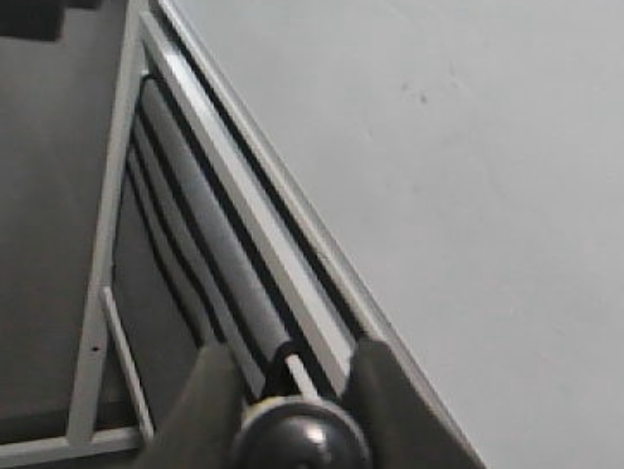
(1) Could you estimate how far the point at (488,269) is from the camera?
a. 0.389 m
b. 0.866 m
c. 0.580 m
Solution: a.
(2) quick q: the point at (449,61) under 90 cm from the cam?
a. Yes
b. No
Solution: a.
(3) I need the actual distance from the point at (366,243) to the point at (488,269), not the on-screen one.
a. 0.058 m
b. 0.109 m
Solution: b.
